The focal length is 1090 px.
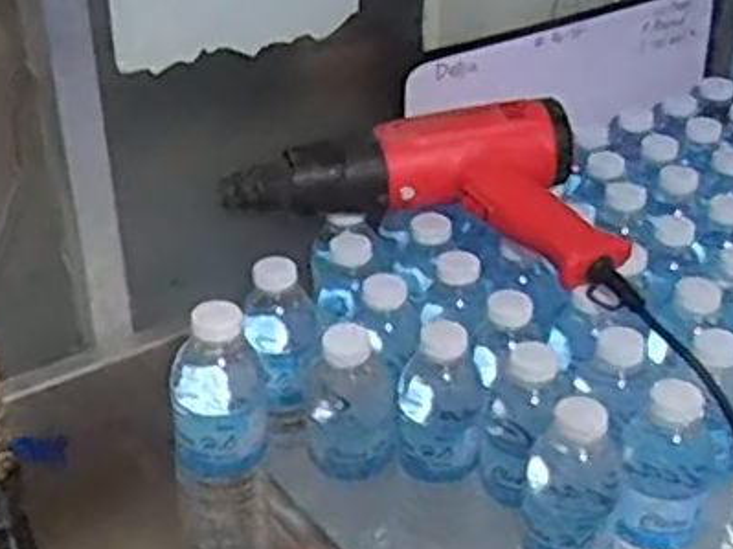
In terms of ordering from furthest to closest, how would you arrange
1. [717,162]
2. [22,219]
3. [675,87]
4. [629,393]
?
[675,87] > [717,162] > [22,219] > [629,393]

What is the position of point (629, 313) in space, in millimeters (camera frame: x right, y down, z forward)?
(176, 26, 725)

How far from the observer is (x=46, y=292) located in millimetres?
817

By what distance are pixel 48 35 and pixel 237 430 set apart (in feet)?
0.934

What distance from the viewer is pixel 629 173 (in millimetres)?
953

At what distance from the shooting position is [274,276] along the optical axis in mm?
774

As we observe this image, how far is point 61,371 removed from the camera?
0.762m

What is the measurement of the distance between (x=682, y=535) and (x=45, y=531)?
441mm

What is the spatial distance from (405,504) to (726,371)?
9.66 inches

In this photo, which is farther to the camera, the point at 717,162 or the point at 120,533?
the point at 717,162

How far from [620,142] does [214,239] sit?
0.380m

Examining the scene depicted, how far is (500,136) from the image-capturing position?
823 mm

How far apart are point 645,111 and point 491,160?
0.289m

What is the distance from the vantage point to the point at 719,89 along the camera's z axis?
1.068m

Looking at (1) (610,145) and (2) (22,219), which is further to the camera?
(1) (610,145)

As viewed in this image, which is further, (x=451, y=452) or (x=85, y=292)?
(x=85, y=292)

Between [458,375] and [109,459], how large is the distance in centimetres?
26.1

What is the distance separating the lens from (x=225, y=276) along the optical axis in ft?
2.799

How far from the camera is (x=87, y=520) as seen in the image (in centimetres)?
79.2

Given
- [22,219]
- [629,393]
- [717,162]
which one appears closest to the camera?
[629,393]

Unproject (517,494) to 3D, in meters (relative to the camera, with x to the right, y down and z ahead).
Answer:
(0.099, 0.144, 0.707)

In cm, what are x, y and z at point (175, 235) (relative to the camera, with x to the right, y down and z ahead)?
(-14.5, -2.9, 82.4)

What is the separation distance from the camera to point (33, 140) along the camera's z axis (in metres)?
0.752
